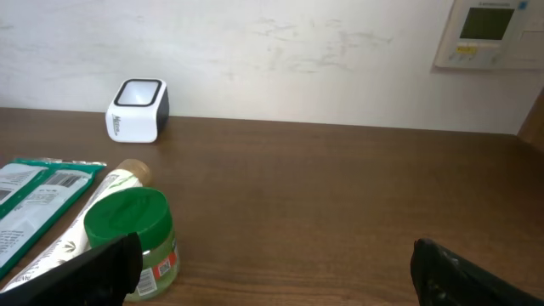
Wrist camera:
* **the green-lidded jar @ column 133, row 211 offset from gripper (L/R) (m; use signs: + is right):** -0.12
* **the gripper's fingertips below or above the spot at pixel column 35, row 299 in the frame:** above
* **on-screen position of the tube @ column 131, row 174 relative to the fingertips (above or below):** above
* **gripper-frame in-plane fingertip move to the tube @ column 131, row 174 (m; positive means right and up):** (-0.18, -0.10)
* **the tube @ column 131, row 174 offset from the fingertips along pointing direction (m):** 0.23
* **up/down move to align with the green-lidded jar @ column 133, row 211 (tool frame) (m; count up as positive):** -0.07
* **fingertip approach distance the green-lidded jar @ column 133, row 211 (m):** 0.12
